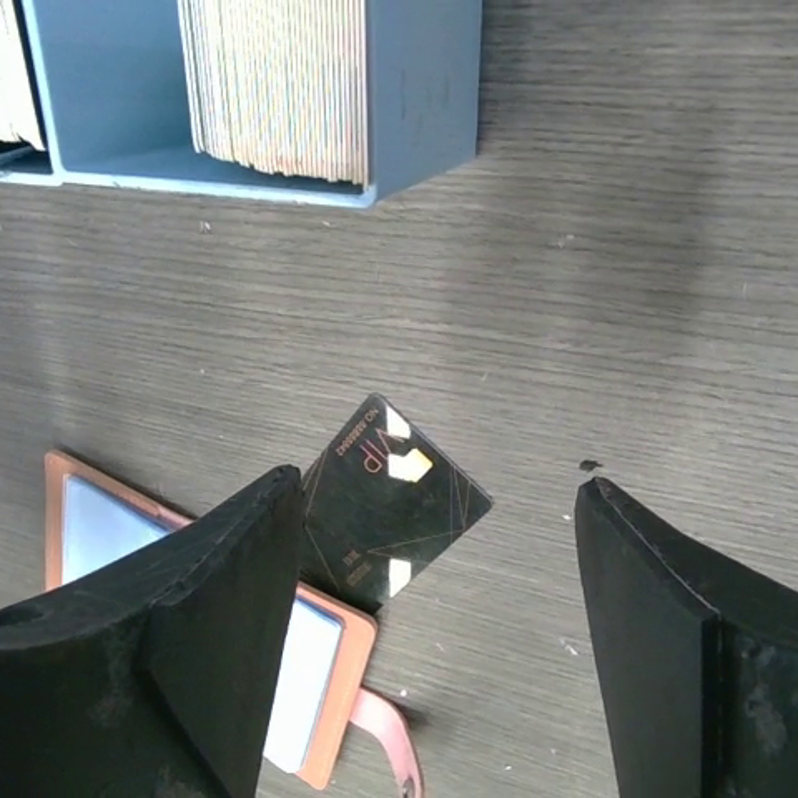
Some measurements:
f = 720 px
**Question:** If you tore the picture into two strips with a vertical tear separating the salmon-tan folding leather-look wallet from the black credit card located at 398,502, which strip would the salmon-tan folding leather-look wallet be on, the right or left strip?
**Answer:** Left

**Question:** Turning the photo upside down by spinning it 180 degrees, on which side would the salmon-tan folding leather-look wallet appear, right or left?
**Answer:** Right

